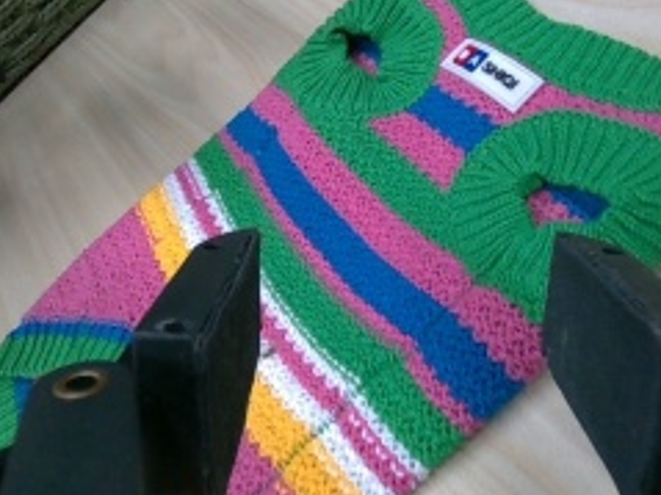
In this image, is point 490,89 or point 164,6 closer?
point 490,89

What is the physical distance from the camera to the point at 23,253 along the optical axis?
0.29m

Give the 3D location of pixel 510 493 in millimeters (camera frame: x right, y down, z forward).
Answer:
(45, 61, 150)

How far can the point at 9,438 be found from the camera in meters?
0.24

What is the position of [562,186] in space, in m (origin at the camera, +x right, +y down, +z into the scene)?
(0.068, -0.018, 0.174)

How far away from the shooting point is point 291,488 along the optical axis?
0.17 meters

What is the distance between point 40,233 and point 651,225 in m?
0.27

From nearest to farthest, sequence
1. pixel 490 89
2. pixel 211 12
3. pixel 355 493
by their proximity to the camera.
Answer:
pixel 355 493 → pixel 490 89 → pixel 211 12

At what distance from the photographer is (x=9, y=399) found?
24.3cm

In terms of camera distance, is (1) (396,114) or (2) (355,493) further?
(1) (396,114)

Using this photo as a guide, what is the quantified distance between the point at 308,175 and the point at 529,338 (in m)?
0.10

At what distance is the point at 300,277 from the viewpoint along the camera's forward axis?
20.1 cm

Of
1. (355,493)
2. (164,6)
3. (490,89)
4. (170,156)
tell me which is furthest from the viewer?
(164,6)

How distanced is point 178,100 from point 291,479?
0.20 m

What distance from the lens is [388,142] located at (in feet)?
0.69

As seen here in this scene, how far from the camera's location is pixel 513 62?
19.3 cm

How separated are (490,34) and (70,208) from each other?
20.8cm

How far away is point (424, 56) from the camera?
0.720 ft

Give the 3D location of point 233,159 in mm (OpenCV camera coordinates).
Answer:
(-38, -35, 240)

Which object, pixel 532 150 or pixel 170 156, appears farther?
pixel 170 156

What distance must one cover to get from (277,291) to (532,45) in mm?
119

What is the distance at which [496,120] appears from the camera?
0.629ft

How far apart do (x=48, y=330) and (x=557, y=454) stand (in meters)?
0.20
